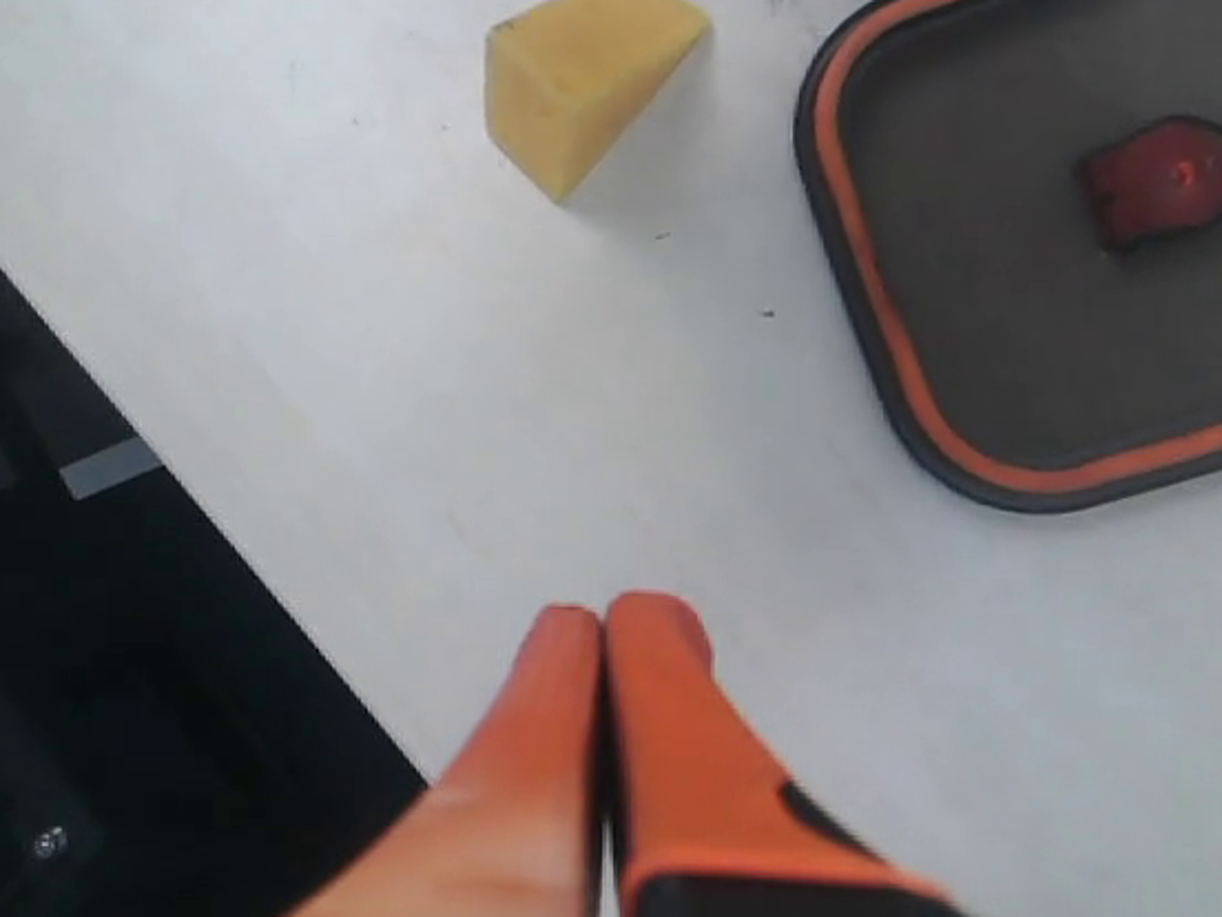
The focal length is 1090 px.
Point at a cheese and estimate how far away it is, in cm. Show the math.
Position in the image: (574, 69)
Edges: (522, 15), (637, 113)
Size in the image = √((637 − 522)² + (113 − 15)²) = 151 px
True size ≈ 4.4 cm
Depth = focal length × true size ÷ size in the image = 1090 × 4.4 ÷ 151 = 31.8 cm
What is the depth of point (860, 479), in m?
0.312
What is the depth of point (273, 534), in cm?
33.6
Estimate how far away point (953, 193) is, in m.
0.317
